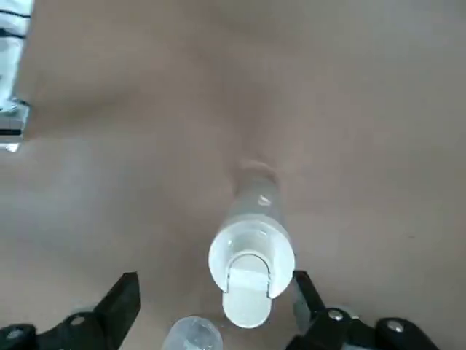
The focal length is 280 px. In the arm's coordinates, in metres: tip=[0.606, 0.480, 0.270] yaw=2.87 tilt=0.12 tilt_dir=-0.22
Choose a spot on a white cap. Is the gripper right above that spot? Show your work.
White cap: at (252, 270)
Going straight down, the gripper lands at: (223, 261)
Offset right in the picture ≈ 0.018 m
Offset up in the picture ≈ -0.001 m
Picture right, in the arm's axes = (cos(yaw), sin(yaw)) = (cos(2.87), sin(2.87)) = (-0.963, 0.268)
Picture up, in the arm's axes = (-sin(yaw), cos(yaw)) = (-0.268, -0.963)
Move = offset right × picture right + offset up × picture up = 0.018 × (-0.963, 0.268) + (-0.001) × (-0.268, -0.963) = (-0.017, 0.006) m
Goal = tip + move = (0.606, 0.480) + (-0.017, 0.006) = (0.589, 0.486) m
Length of the move = √((-0.017)² + 0.006²) = 0.018 m
Lined up (within 0.02 m)? 0.018 < 0.02, so yes
